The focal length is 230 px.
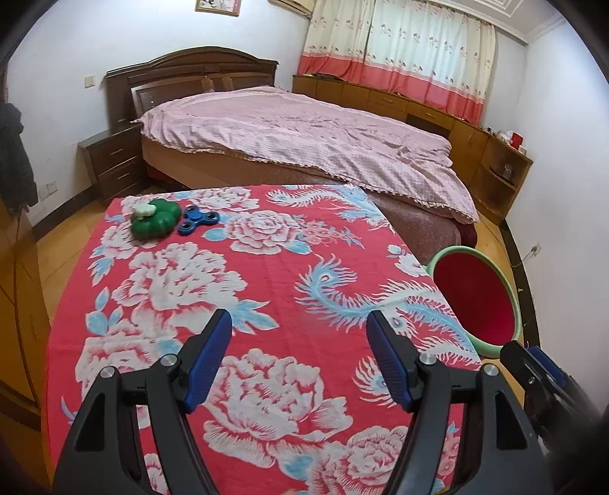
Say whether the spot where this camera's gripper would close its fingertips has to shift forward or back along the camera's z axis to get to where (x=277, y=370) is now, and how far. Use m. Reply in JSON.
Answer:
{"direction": "forward", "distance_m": 0.075}

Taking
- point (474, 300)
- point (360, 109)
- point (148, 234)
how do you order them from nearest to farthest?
point (148, 234) < point (474, 300) < point (360, 109)

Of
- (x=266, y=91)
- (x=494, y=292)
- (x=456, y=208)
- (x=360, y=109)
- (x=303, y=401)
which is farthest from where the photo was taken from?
(x=360, y=109)

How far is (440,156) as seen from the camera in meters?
1.054

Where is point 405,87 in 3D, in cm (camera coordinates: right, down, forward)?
(136.3, -217.6, 229.5)

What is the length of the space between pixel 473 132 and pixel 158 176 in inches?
121.47

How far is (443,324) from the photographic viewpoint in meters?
0.258

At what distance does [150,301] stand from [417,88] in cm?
341.2

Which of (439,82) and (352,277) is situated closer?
(352,277)

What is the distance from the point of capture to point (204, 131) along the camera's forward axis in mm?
1002

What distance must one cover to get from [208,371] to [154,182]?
5.769 feet

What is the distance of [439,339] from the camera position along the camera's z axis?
24.2 cm

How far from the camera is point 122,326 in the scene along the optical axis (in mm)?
204

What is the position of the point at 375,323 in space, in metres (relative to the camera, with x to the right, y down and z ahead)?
(0.035, 0.033, 0.103)

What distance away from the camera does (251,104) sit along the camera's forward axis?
1.547 meters

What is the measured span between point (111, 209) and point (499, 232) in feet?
8.735

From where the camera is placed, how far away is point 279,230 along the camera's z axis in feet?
1.185

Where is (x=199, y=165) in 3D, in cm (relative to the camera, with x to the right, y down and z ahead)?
(-50.4, -42.8, 102.3)

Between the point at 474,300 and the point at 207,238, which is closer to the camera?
the point at 207,238

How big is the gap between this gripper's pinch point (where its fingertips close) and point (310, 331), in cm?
12.2

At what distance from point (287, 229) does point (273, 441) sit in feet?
0.956

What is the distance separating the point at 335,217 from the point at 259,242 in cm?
14.7

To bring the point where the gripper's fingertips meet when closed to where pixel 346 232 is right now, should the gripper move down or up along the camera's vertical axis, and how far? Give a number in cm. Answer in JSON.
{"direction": "up", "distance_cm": 6.7}

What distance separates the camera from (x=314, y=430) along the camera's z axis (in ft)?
0.537

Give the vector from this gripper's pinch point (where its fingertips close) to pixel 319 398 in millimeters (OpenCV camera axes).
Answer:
(17, 101, 57)

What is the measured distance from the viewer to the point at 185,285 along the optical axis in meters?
0.263

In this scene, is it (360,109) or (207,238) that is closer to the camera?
(207,238)
